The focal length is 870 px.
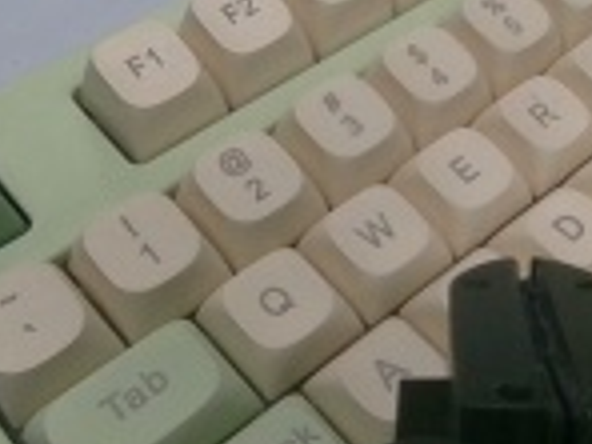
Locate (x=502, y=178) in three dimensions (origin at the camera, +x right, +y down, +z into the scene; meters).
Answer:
(0.033, -0.007, 0.136)

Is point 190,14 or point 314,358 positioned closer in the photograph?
point 314,358

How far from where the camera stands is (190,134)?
0.483ft

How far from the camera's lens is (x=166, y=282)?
0.12 m

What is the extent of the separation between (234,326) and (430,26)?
7.2cm

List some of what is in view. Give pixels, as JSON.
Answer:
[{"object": "key", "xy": [386, 378]}]

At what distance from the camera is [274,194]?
0.434 ft

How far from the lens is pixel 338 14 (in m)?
0.15

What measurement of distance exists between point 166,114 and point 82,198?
18 mm

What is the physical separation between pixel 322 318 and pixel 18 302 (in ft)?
0.13

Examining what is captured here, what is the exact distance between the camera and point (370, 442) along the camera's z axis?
0.368ft

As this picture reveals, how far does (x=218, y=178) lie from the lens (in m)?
0.13

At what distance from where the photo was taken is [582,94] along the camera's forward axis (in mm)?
149

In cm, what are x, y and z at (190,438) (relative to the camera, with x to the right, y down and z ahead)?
(-1.4, 2.8, 11.5)

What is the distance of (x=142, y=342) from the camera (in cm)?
12.2

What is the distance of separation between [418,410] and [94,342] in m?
0.05

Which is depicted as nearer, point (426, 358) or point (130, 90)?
point (426, 358)
